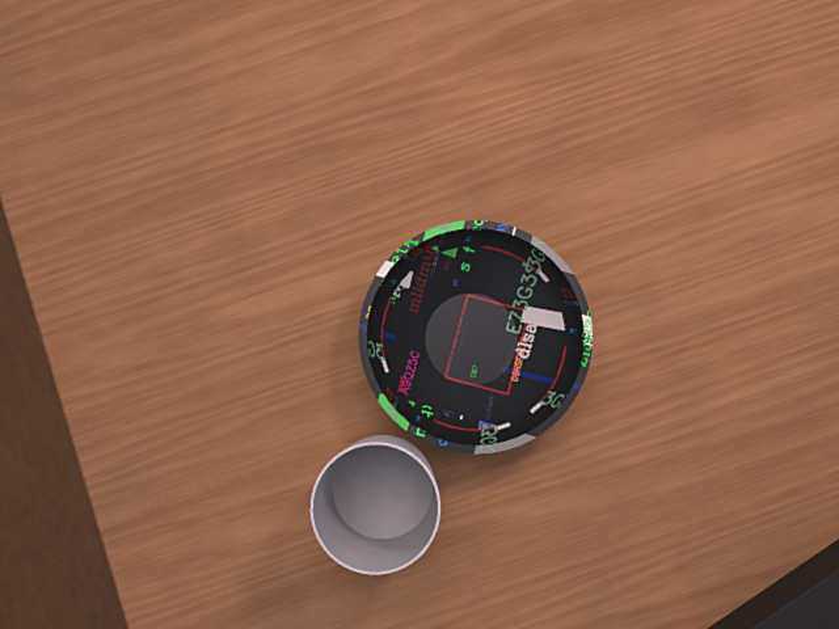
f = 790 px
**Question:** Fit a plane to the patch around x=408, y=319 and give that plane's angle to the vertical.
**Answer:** 53 deg.

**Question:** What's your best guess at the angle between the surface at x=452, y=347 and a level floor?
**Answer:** 0 deg.

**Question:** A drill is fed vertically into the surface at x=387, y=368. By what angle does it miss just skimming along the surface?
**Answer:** 40 deg.

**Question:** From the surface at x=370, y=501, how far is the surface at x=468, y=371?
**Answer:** 9.2 centimeters.

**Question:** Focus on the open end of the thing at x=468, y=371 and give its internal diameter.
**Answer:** 11.7 centimeters.

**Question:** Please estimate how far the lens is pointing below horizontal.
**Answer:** 85 deg.

